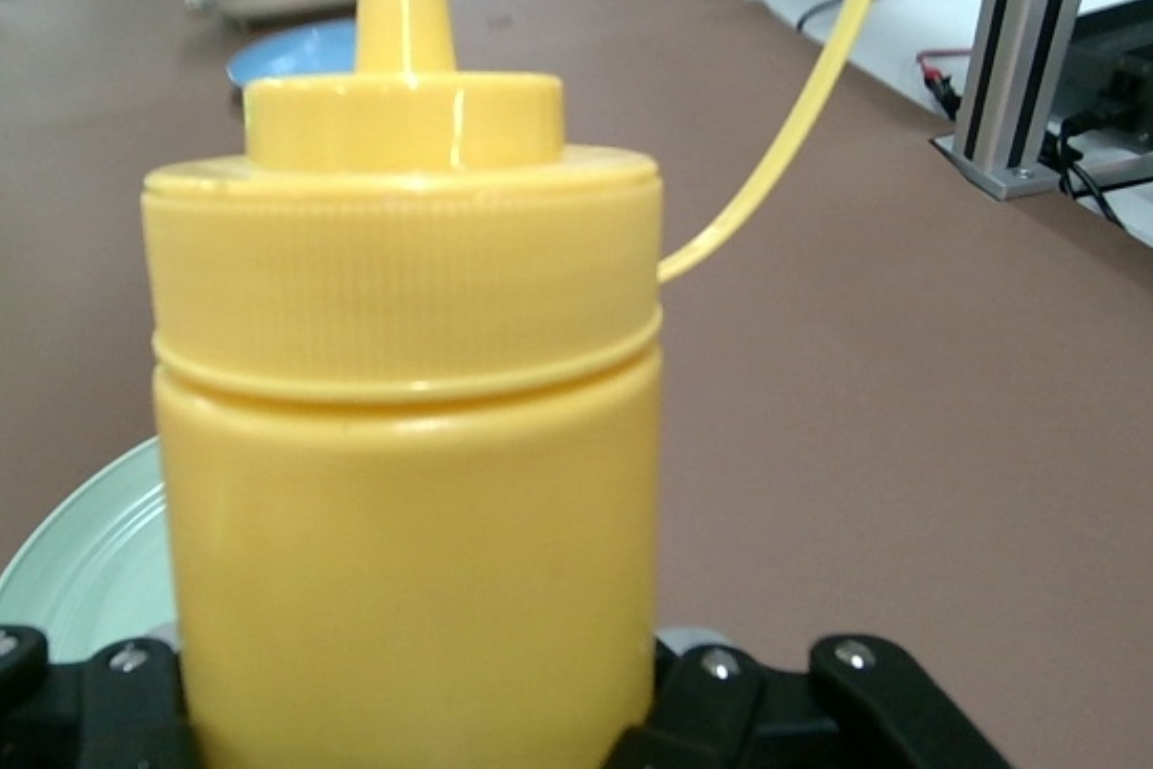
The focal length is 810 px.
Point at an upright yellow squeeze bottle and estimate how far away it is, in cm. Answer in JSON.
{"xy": [401, 470], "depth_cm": 7.3}
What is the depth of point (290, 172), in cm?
7.8
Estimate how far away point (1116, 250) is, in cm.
46.1
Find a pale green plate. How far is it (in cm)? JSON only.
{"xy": [66, 575], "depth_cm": 33.6}
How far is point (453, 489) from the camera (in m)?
0.07
